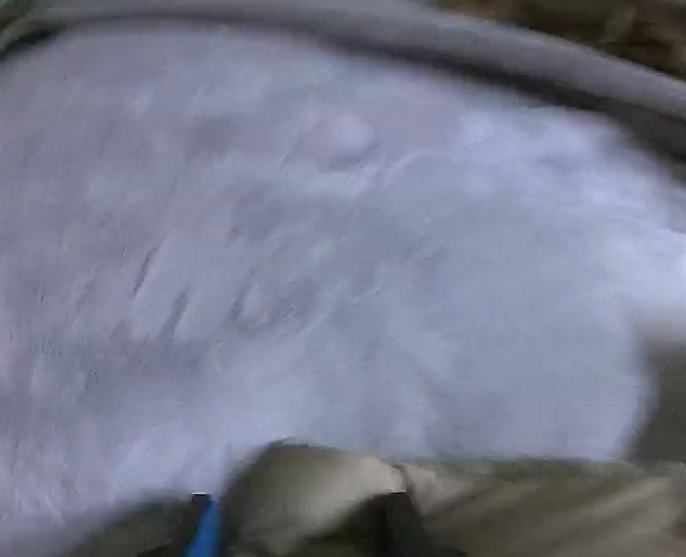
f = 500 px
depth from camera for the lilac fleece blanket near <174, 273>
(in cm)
Somewhere near 16.6cm.
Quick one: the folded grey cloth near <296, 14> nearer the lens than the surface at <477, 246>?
no
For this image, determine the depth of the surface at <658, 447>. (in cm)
Maybe 14.9cm.
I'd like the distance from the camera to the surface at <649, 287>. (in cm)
Looks like 20.6cm.
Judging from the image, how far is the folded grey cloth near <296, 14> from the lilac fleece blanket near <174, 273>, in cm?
~22.4cm
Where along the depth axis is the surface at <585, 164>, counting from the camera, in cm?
26.3cm, roughly.
